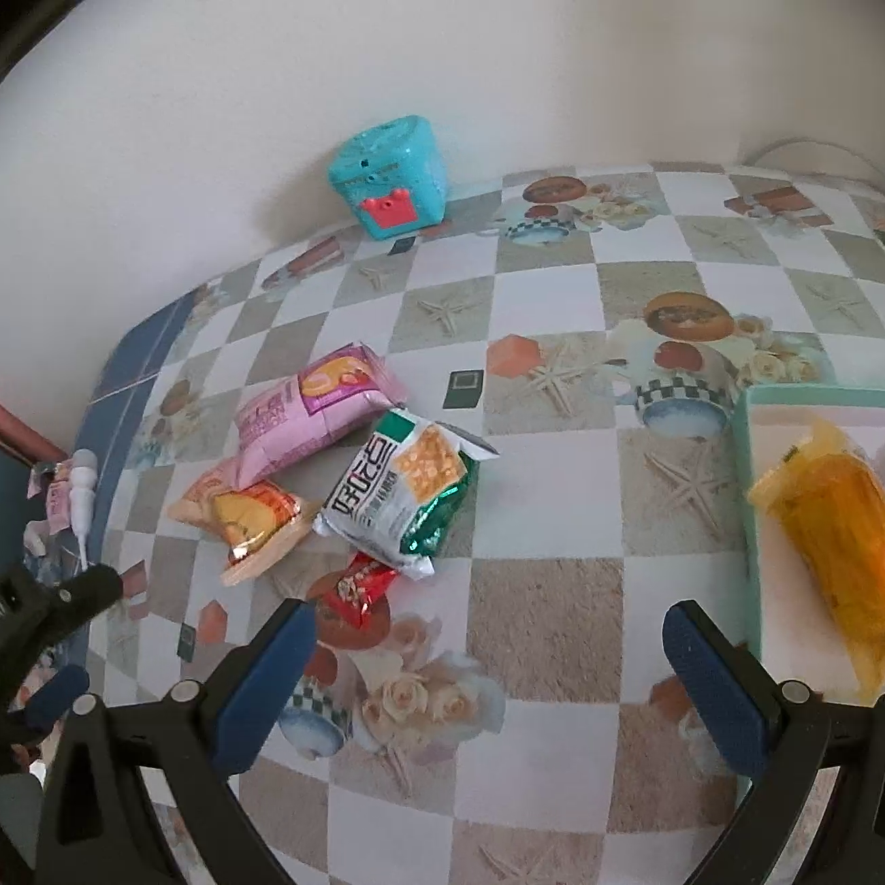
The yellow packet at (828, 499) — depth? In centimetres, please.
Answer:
11.3 cm
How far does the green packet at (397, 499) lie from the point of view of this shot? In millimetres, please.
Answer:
175 mm
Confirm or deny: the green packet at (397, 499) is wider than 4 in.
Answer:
no
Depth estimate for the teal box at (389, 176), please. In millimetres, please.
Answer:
246 mm
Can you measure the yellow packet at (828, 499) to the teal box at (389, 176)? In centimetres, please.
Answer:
33.0 cm
